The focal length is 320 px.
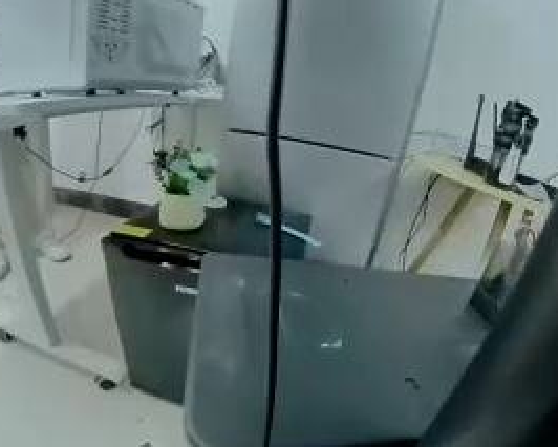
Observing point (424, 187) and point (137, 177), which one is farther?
point (137, 177)

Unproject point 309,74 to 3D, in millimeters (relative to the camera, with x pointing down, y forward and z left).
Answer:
(-411, 857, -79)

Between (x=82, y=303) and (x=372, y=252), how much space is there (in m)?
1.160

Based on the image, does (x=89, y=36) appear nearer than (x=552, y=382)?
No

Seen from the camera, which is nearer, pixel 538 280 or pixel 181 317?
pixel 538 280

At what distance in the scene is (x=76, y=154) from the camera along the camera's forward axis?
1.937 meters

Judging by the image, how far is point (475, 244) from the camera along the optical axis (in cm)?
106.0

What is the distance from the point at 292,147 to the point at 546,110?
1003 mm

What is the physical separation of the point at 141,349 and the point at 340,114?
861 millimetres

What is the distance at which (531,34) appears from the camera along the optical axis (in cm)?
93.5

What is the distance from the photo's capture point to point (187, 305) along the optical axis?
67.6 centimetres

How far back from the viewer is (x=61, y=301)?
45.97 inches

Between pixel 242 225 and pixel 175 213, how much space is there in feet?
0.544

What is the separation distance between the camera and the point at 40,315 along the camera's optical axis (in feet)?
2.698

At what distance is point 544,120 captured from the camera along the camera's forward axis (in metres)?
1.005

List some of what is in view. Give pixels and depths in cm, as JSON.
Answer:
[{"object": "tall white cabinet", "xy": [347, 34], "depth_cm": 80.5}]

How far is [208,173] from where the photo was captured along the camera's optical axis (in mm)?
732

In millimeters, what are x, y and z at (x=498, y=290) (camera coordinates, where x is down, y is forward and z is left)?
(67, 301, -244)
